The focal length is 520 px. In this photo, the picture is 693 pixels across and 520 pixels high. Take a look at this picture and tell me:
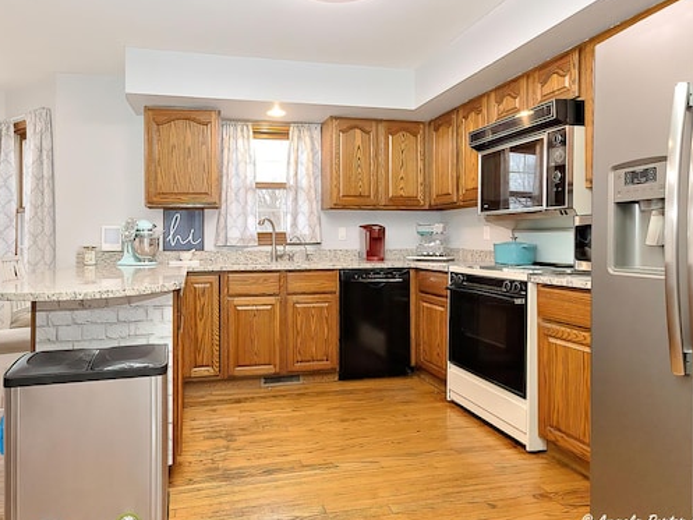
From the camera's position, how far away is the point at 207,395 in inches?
145

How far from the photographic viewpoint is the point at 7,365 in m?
2.32

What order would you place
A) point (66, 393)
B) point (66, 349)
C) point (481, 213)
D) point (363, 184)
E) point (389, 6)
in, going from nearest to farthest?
point (66, 393) → point (66, 349) → point (389, 6) → point (481, 213) → point (363, 184)

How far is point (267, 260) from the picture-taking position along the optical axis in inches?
173

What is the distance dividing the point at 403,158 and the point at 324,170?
26.7 inches

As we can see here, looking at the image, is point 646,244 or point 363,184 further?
point 363,184

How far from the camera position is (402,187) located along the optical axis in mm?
4313

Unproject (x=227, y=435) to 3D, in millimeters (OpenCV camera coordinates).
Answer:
(-652, 963, 2881)

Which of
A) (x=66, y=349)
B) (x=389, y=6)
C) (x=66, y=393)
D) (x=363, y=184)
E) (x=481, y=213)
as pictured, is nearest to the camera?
(x=66, y=393)

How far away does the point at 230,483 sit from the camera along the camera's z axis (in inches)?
90.9

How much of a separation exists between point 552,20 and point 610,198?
124 cm

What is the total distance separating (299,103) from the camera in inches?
150

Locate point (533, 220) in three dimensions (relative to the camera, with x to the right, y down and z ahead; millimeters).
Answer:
(1252, -264, 3515)

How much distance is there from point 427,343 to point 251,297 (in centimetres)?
132

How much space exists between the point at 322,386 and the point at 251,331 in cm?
66

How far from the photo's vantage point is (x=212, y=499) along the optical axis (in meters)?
2.16

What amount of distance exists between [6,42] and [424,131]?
309cm

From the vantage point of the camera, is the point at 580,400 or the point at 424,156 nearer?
the point at 580,400

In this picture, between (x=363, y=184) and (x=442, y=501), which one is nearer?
(x=442, y=501)

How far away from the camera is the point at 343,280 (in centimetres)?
389

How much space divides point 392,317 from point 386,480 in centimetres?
174

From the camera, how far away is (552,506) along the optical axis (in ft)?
7.03

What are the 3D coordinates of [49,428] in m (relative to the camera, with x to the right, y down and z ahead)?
(-0.95, 0.54, 1.67)
